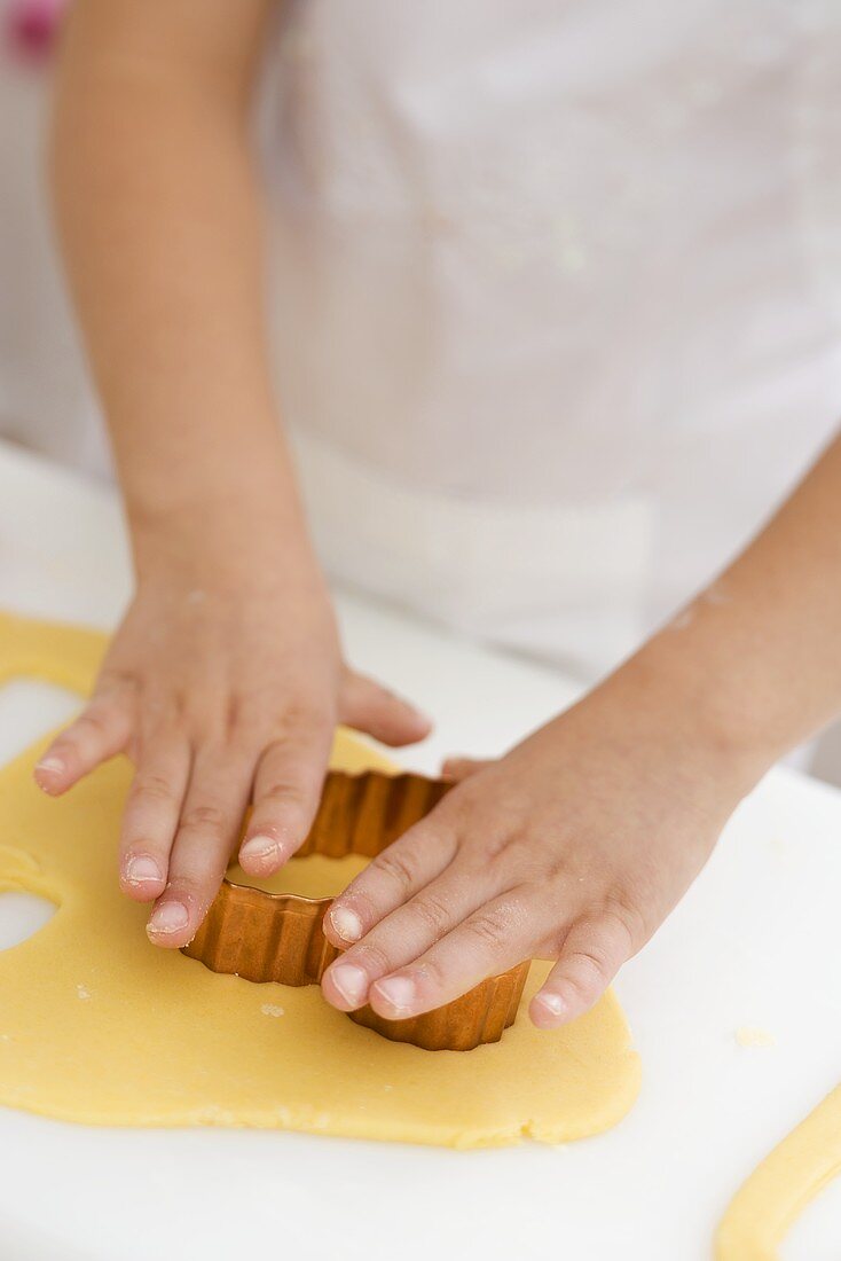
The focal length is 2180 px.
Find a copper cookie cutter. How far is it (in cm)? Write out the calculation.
Position in the image: (301, 937)
Edge pixels: (223, 882), (503, 1031)
Span in the image = sqrt((503 - 223)^2 + (1031 - 882)^2) = 317 px
True span ≈ 7.6 cm
Distance from the camera = focal length * true span / span in the image = 2180 * 7.6 / 317 = 52.3 cm
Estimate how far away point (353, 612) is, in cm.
69.8
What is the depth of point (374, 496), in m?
0.75
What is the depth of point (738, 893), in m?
0.58
